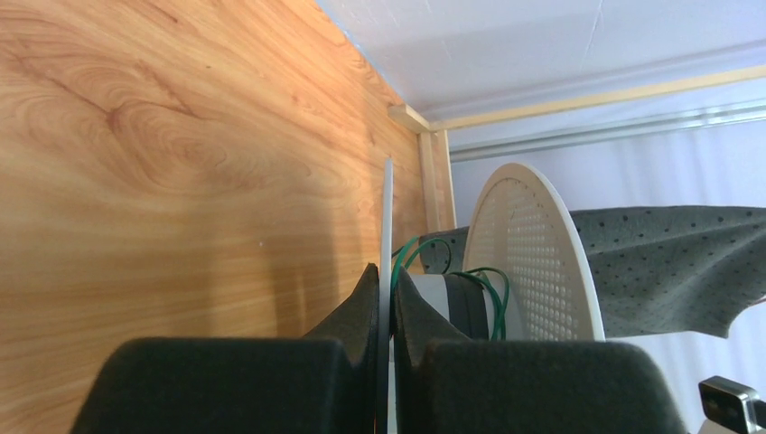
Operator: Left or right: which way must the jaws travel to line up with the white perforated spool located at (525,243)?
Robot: right
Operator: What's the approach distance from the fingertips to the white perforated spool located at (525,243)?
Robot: 23 mm
